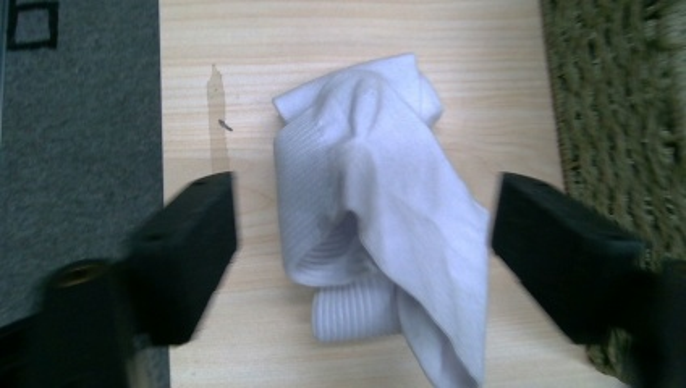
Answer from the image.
Operator: how far is the surface at column 334, row 201 from the surface at column 607, row 39 in real life
Robot: I get 161 mm.
Operator: What is the distance between the camera and the white sock? Write "missing" for anything that's not in the picture.
Robot: Somewhere near 137 mm.
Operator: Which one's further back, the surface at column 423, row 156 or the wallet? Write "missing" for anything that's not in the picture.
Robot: missing
